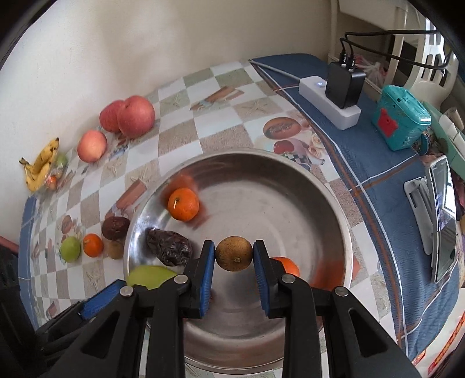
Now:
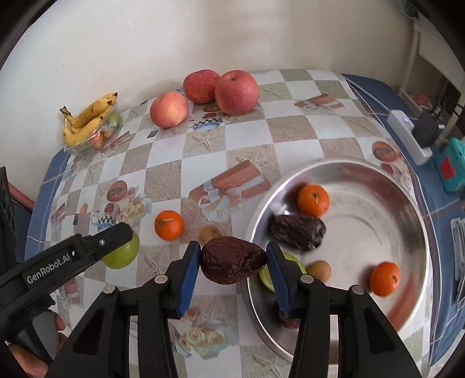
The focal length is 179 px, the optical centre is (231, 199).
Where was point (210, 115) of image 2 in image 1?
[121, 143]
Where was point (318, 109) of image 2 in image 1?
[212, 105]
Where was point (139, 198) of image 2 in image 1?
[79, 227]
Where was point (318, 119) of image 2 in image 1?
[206, 117]
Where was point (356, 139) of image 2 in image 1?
[244, 124]
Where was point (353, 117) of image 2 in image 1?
[250, 101]
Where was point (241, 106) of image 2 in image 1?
[137, 129]
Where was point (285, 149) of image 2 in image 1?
[167, 160]
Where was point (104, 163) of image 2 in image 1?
[58, 202]
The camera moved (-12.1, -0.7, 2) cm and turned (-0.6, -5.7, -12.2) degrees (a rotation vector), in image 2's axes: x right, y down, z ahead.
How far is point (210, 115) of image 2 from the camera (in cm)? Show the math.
Same point in image 1: (121, 143)
Lens distortion: too large to triangulate
Depth by eye ≈ 28.9 cm
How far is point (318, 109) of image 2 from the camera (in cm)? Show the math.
Same point in image 1: (212, 105)
Lens distortion: too large to triangulate
Depth by eye ≈ 25.3 cm
